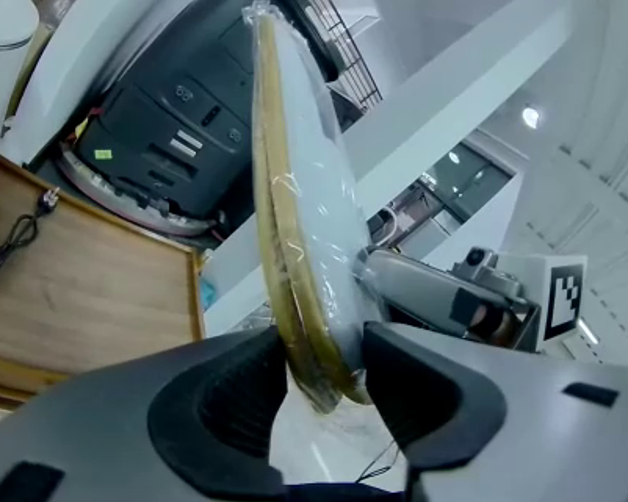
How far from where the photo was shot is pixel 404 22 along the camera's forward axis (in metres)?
3.50

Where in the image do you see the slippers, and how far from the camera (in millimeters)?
(295,199), 91 millimeters

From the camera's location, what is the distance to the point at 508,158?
447.3 cm

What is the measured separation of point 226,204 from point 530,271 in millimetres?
1278

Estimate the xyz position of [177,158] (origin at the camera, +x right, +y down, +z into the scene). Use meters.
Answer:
(-0.490, -0.315, 0.739)

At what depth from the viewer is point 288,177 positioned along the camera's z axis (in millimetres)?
91

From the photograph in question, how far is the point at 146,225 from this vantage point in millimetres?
825

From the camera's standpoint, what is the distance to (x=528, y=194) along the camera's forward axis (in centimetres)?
234.9

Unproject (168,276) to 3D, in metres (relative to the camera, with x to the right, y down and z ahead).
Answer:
(-0.279, 0.054, 0.423)

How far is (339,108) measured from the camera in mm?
1030

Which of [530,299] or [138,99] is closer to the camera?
[530,299]

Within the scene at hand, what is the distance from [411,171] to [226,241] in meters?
0.79

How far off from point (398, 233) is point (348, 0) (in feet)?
19.89

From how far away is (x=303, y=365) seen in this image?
91 mm

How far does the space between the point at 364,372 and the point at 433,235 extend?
6450mm

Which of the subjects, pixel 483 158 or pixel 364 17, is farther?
pixel 483 158

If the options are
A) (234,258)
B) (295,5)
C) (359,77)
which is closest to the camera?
(295,5)

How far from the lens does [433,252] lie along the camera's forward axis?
539.2 cm
